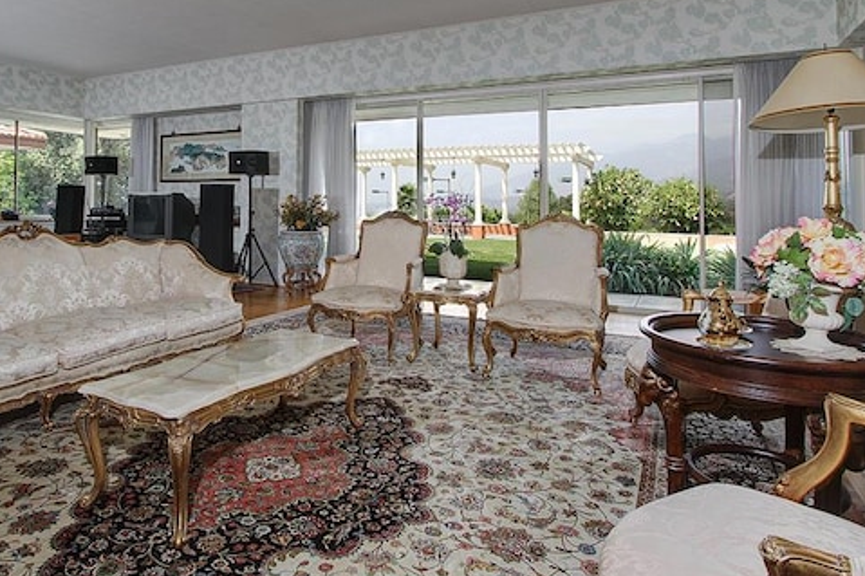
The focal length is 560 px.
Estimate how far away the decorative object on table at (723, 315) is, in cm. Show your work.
Opposite edges: (721, 284), (721, 347)
Real span ~ 21.3 cm
Span in the image = 347 - 284 = 63 px
Distance from the camera = focal length * real span / span in the image = 560 * 21.3 / 63 = 189.3 cm
